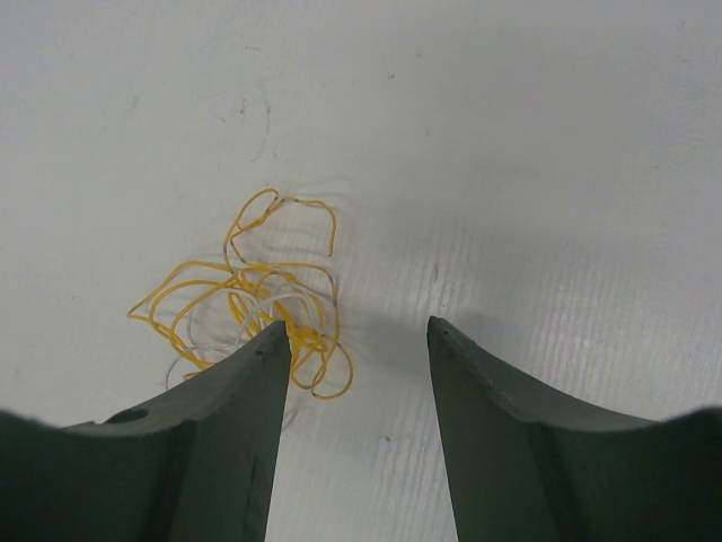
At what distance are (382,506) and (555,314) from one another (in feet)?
0.396

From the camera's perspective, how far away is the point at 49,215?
0.283 metres

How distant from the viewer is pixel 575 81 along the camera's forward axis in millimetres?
195

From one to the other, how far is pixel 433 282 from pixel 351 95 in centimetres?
10.6

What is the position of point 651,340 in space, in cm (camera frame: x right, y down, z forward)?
(12.0, 2.6, 18.1)

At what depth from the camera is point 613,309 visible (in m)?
0.185

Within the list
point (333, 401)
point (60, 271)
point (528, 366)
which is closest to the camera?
point (528, 366)

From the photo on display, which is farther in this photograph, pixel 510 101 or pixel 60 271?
pixel 60 271

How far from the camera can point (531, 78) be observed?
0.660 feet

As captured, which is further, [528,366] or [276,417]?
[528,366]

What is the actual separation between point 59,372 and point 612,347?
309 millimetres

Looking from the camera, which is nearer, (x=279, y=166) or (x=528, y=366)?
(x=528, y=366)

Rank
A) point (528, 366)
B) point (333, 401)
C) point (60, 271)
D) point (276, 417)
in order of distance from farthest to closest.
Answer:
point (60, 271), point (333, 401), point (528, 366), point (276, 417)

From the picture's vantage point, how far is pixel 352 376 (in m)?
0.217

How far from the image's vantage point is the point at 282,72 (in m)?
0.239

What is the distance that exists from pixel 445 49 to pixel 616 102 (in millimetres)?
82

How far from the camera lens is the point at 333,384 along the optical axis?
8.65 inches

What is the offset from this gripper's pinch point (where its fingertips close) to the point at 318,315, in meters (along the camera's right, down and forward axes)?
(-0.021, 0.002, 0.074)

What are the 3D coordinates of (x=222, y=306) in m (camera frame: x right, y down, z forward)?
(-0.077, 0.016, 0.241)

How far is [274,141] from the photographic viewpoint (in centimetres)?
23.8

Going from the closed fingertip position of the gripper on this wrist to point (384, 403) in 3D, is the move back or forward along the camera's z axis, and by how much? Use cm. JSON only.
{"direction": "forward", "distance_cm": 6.2}

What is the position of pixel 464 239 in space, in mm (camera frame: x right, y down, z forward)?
(48, -17, 206)

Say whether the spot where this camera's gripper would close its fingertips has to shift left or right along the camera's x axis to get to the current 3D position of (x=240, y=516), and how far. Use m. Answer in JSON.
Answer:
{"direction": "left", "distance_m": 0.024}

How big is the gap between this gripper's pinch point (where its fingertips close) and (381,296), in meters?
0.067

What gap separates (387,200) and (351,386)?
0.094 meters

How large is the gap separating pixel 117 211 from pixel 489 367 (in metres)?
0.251

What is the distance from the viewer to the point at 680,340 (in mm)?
177
